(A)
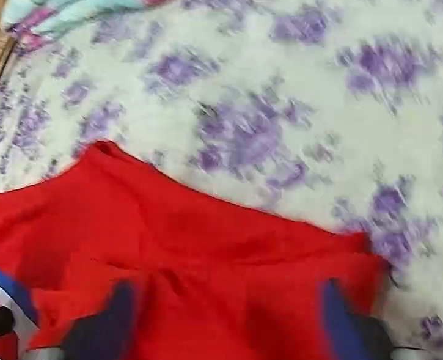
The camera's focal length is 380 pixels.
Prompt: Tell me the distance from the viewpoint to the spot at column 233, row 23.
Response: approximately 266 millimetres

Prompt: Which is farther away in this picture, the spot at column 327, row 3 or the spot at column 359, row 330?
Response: the spot at column 327, row 3

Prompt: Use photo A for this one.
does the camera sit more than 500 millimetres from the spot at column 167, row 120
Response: no

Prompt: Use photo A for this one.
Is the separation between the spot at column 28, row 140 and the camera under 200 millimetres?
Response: no

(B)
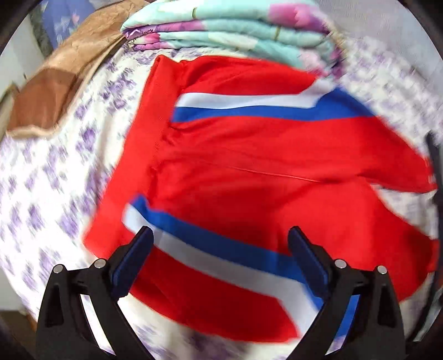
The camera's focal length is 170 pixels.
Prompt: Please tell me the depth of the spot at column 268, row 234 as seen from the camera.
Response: approximately 141 millimetres

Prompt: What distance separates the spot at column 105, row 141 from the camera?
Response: approximately 190 millimetres

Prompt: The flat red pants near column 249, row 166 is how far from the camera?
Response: approximately 163 millimetres

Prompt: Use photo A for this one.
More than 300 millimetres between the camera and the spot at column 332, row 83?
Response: no

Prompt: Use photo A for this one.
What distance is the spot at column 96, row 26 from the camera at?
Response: approximately 406 millimetres

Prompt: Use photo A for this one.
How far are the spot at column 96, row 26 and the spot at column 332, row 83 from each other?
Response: approximately 321 millimetres

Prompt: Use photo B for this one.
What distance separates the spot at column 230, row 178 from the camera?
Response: approximately 158 millimetres

